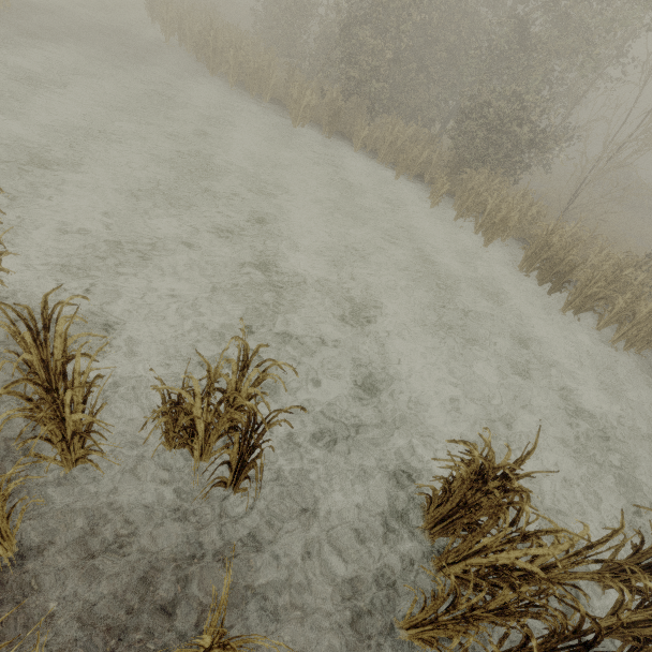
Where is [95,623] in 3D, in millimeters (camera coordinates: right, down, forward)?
(-1880, 2430, 2769)

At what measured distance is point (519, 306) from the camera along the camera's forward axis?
10.1 meters

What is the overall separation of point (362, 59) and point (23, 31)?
12.9 metres

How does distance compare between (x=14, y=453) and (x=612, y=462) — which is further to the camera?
(x=612, y=462)

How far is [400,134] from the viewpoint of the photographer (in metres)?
15.0

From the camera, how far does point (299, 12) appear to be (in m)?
20.1

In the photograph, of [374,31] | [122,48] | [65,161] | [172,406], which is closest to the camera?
[172,406]

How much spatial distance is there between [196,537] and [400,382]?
393cm

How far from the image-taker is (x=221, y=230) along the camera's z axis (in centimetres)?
771

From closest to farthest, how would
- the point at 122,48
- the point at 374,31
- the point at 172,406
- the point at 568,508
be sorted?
the point at 172,406
the point at 568,508
the point at 122,48
the point at 374,31

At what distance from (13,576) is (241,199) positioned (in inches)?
327

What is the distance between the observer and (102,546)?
123 inches

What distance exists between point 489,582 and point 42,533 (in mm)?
4401

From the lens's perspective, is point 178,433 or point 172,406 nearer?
point 172,406

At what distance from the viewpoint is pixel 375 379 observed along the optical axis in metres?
5.97

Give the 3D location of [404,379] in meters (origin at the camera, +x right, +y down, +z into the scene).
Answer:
(1.42, 0.96, 6.22)

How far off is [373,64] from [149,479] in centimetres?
1828

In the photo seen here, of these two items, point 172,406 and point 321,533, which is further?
point 321,533

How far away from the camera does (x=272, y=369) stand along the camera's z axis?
5351 millimetres

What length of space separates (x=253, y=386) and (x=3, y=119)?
951 centimetres

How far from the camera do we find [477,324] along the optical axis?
854cm

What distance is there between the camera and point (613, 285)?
9933 millimetres

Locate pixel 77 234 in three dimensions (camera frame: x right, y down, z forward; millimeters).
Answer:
(-4389, -1620, 6030)
